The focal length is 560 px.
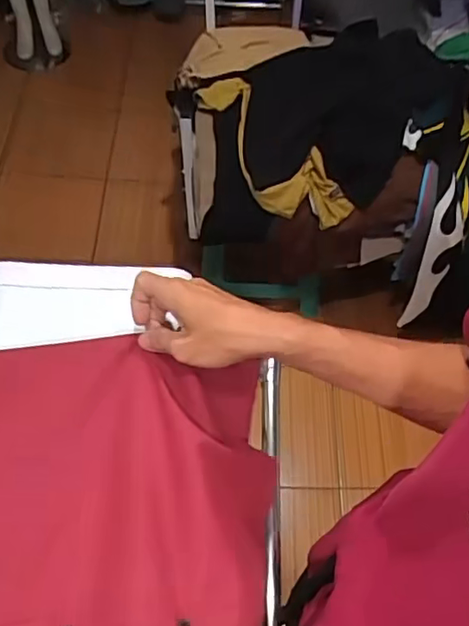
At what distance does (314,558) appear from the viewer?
589 mm

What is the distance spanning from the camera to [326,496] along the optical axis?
4.881 feet

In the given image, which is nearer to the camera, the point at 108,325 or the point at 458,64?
the point at 108,325

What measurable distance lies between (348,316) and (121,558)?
57.41 inches

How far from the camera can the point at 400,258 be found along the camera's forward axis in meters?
1.467

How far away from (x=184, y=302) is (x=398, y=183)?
1.007 meters

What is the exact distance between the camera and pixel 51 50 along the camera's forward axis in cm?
254.2

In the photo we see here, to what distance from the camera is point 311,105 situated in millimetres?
1349

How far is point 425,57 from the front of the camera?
139.6cm

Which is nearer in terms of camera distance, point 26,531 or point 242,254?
point 26,531

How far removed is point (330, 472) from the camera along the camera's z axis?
147.0 cm

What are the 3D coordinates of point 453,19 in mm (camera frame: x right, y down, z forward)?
(830, -1075, 2252)

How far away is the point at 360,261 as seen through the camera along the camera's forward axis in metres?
1.456

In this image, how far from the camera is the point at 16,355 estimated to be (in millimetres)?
528

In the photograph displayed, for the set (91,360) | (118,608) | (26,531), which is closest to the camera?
(118,608)

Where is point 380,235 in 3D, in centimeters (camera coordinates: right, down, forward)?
(36.4, -17.9, 141.6)

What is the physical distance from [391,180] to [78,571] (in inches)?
45.51

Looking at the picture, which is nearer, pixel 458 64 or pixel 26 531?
pixel 26 531

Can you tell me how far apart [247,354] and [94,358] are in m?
0.150

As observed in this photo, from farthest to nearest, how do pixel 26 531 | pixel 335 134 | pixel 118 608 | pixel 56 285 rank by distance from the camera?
pixel 335 134 > pixel 56 285 > pixel 26 531 > pixel 118 608

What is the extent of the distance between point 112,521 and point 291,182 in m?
1.001

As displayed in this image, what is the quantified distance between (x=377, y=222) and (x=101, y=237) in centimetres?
102.5

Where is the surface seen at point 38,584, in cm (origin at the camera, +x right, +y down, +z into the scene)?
(-15.1, 21.1, 41.9)
